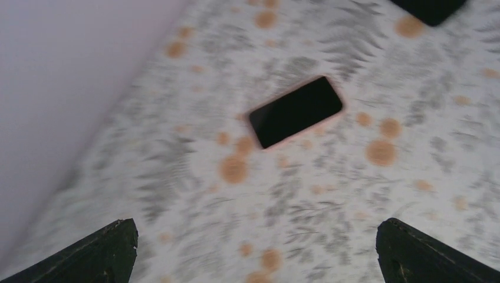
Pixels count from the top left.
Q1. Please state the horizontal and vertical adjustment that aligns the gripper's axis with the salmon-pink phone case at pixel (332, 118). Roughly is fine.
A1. right: 12 cm / down: 6 cm

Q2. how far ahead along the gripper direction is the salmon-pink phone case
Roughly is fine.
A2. approx. 30 cm

